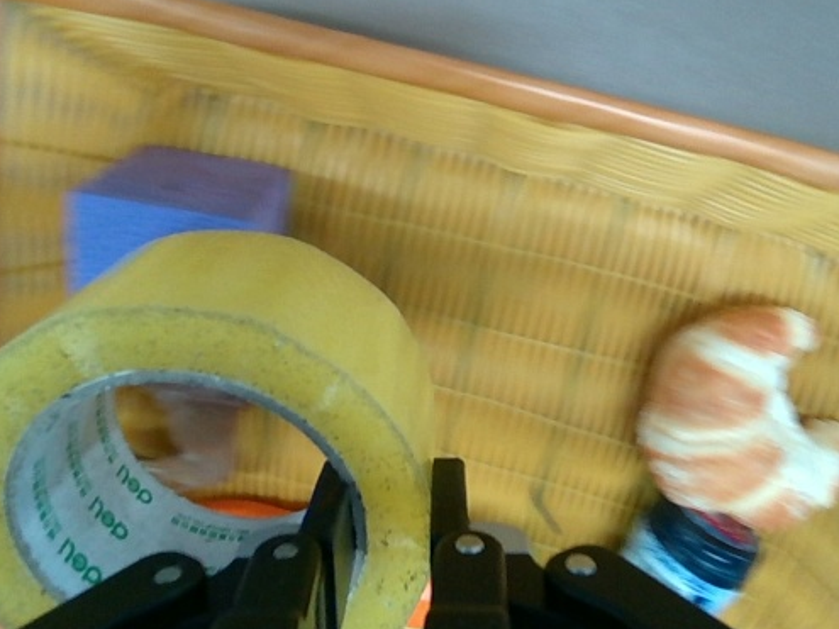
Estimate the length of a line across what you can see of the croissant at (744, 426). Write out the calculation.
Actual size ≈ 9.0 cm
Endpoints: (697, 320), (788, 524)
Size in the image = √((788 - 697)² + (524 - 320)²) = 223 px
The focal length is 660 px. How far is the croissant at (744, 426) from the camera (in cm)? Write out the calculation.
Depth = focal length × actual size / size in the image = 660 × 9.0 / 223 = 26.6 cm
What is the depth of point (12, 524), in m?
0.133
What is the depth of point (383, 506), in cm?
13.4
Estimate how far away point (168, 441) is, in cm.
28.1
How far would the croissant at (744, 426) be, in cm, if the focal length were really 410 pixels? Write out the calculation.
Depth = focal length × actual size / size in the image = 410 × 9.0 / 223 = 16.5 cm
